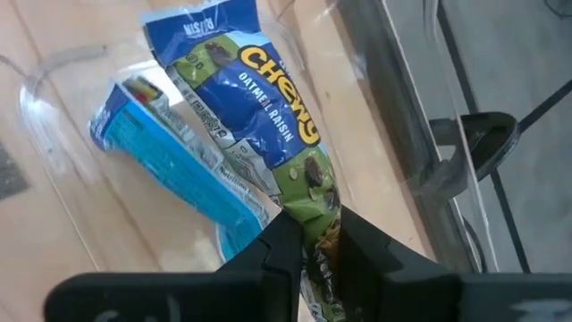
Q: Estimate depth: the spot at pixel (393, 179).
a: 21.7 cm b: 12.2 cm
A: a
Q: Checking: how far is the spot at pixel (206, 143) from my camera right now?
a: 60.6 cm b: 29.4 cm c: 14.2 cm d: 124.9 cm
A: c
Q: Estimate the real-world distance between the spot at pixel (470, 74) and the spot at pixel (96, 40).
a: 875.7 cm b: 88.9 cm c: 408.6 cm d: 190.6 cm
A: d
Q: Does the spot at pixel (215, 65) lie farther from the camera than the spot at pixel (96, 40)?
a: No b: Yes
A: a
